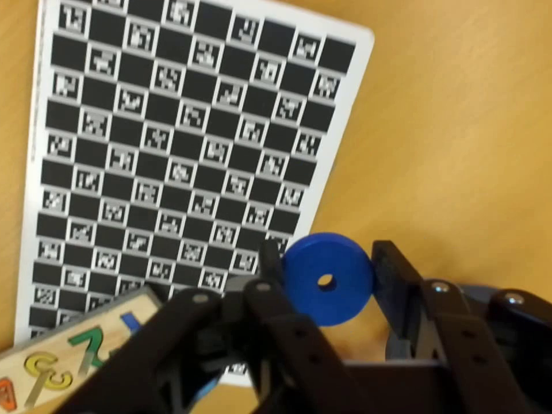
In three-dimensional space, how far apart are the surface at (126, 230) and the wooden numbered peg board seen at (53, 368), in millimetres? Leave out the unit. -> 128
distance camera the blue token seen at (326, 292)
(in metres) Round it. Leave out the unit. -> 0.17
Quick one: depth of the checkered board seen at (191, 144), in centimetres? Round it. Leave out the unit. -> 28
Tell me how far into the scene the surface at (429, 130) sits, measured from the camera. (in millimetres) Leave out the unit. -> 328
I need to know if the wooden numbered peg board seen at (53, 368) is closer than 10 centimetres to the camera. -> no
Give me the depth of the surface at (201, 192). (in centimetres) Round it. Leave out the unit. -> 29
